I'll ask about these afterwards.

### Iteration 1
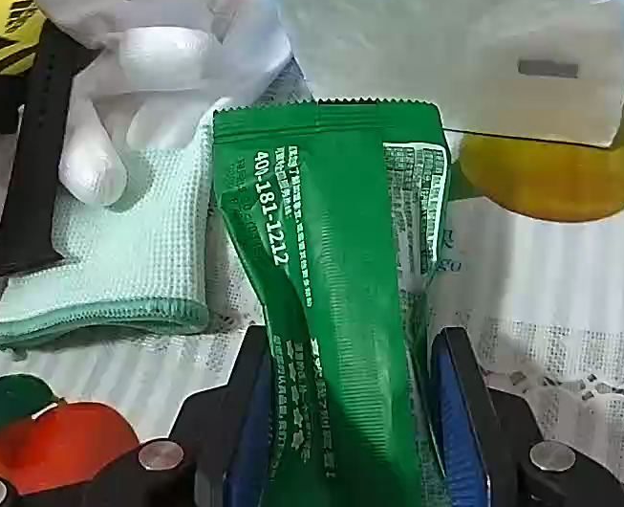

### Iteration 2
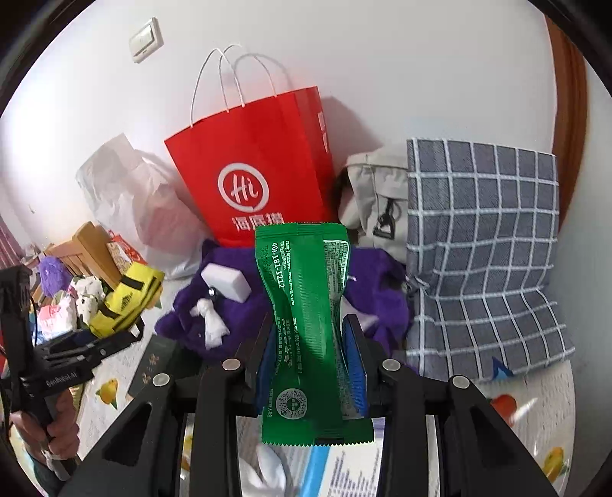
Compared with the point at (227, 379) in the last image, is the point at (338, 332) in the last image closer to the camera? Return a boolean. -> false
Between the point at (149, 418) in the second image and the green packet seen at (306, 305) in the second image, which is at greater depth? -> green packet seen at (306, 305) in the second image
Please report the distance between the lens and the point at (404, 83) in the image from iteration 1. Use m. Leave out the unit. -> 0.150
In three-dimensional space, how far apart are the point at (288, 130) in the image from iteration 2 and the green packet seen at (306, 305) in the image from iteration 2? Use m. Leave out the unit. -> 0.240
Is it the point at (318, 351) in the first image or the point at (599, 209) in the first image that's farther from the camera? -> point at (599, 209) in the first image
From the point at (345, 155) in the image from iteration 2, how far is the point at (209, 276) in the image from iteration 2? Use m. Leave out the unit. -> 0.316
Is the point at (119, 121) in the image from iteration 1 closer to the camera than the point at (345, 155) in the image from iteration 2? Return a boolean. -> true
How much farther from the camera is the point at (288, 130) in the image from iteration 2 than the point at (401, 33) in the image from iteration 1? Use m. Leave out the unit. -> 0.127
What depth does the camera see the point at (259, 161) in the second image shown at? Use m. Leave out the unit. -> 0.297
